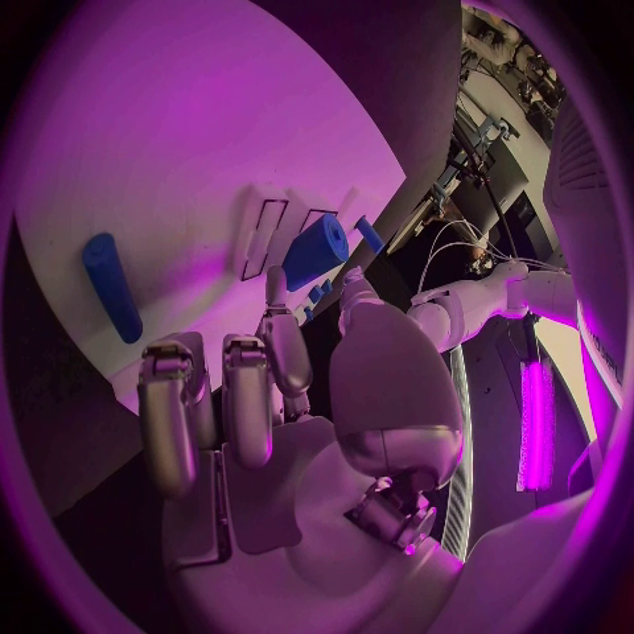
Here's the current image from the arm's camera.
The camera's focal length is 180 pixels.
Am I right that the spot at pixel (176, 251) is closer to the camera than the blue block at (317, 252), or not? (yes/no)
yes
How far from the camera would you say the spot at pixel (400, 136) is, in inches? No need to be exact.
approximately 6 inches
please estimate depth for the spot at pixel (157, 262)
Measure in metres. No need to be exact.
approximately 0.07 metres
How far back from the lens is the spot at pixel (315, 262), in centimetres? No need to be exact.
approximately 13 centimetres
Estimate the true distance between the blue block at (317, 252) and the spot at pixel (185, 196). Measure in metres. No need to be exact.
approximately 0.09 metres
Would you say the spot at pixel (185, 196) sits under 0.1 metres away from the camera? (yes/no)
yes
